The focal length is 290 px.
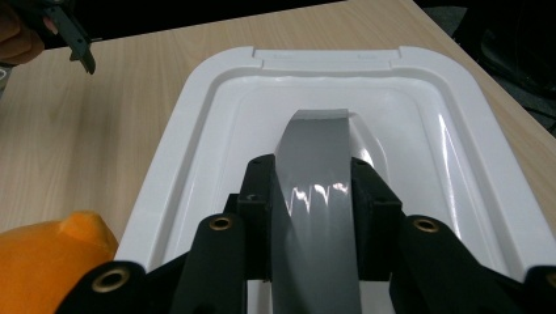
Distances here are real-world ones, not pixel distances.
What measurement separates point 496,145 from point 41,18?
0.944 ft

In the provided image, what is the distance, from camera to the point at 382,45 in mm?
403

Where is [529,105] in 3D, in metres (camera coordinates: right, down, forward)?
(1.129, -0.233, 1.272)

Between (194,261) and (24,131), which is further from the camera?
(24,131)

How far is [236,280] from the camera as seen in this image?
2.04 inches

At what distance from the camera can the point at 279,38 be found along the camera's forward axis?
414 mm

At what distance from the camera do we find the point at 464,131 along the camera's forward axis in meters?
0.136

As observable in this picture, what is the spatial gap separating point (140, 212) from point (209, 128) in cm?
6.5

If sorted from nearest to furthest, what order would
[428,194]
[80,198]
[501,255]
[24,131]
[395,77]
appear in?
[501,255] → [428,194] → [395,77] → [80,198] → [24,131]

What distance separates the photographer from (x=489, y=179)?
0.107 metres

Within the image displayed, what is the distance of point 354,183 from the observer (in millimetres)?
83

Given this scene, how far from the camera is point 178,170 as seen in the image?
12.1cm

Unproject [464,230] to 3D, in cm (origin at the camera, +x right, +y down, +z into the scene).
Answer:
(7.0, 2.8, 10.6)

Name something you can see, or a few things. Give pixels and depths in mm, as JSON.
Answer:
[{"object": "white lid", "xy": [197, 131], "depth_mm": 149}, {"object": "orange plush toy", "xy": [45, 255], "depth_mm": 156}]

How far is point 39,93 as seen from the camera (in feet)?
1.173

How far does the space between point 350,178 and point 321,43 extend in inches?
14.35

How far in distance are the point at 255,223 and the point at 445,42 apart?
1.483 ft

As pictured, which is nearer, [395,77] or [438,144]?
[438,144]
